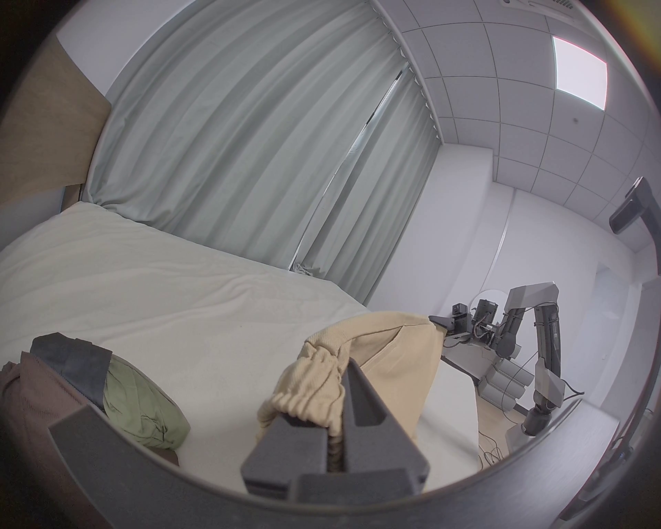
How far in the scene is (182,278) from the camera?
495mm

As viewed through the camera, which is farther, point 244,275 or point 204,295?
point 244,275

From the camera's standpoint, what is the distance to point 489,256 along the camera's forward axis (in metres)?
2.017

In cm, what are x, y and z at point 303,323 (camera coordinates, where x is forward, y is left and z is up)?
(68.2, 10.7, -23.1)

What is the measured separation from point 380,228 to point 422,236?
0.693 metres

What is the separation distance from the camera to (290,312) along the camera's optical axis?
0.717m

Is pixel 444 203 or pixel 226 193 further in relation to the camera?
pixel 444 203

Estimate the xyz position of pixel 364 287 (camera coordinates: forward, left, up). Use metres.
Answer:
(2.225, -0.430, -0.287)

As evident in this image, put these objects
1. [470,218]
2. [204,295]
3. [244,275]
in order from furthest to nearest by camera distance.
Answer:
[470,218] > [244,275] > [204,295]

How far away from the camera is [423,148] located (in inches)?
74.44

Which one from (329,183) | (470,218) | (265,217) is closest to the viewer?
(265,217)

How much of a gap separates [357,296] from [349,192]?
4.203 ft

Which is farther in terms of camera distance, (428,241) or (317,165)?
(428,241)

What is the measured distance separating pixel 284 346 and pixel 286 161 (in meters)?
1.059

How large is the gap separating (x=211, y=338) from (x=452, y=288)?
272.5 centimetres

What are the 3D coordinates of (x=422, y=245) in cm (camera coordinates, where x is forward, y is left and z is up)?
(218.3, -120.7, 25.3)

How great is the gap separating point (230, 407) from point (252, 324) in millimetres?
288

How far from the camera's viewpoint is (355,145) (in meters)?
1.304

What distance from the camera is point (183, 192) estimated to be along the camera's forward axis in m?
0.730

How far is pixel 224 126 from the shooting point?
703mm

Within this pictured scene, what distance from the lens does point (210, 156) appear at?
755 mm

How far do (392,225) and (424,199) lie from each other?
717 millimetres

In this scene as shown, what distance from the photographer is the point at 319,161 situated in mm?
1174
